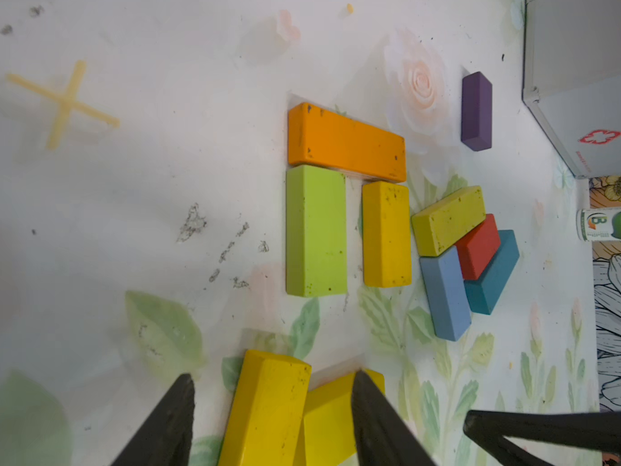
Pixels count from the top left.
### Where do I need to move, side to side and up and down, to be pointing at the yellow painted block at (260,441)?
Left 7 mm, then down 45 mm

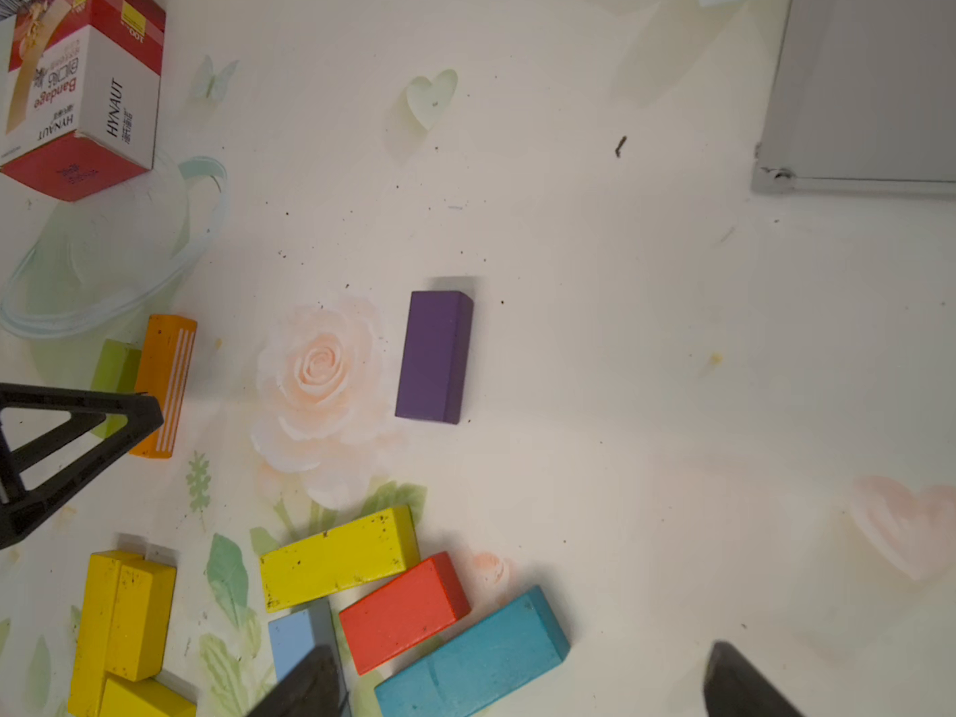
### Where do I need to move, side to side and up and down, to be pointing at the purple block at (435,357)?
Left 44 mm, then up 5 mm

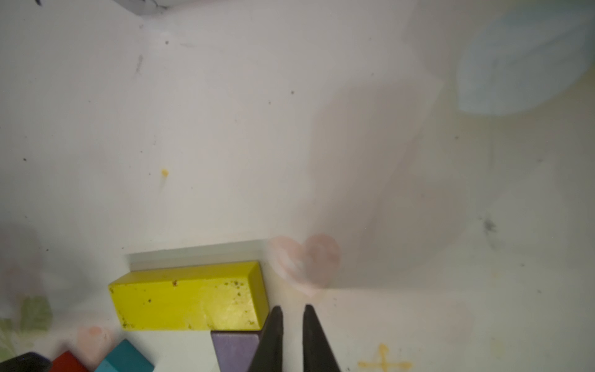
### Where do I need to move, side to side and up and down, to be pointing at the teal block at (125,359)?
Left 115 mm, then down 70 mm

